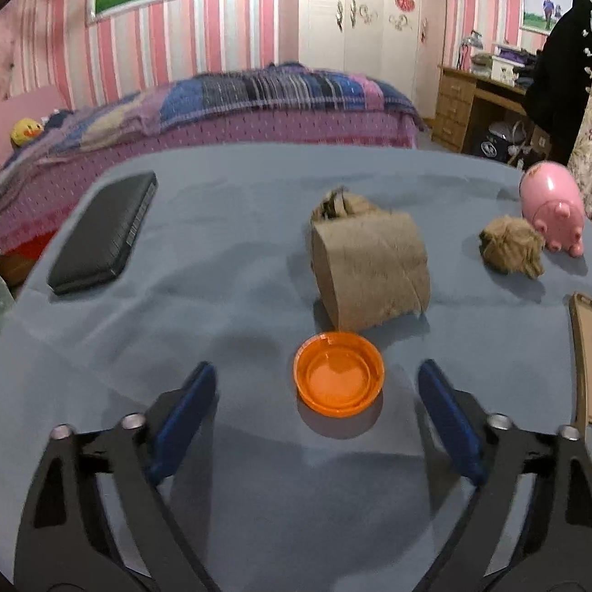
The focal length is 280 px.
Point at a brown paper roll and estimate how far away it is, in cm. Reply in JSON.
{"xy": [370, 269], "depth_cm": 12.8}
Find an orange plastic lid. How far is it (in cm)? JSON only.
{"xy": [338, 374], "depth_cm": 12.7}
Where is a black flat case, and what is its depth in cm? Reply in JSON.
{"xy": [106, 232], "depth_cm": 18.0}
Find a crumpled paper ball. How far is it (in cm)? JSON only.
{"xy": [513, 246], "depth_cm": 16.2}
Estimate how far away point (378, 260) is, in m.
0.129
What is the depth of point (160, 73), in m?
1.751
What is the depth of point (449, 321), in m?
0.149
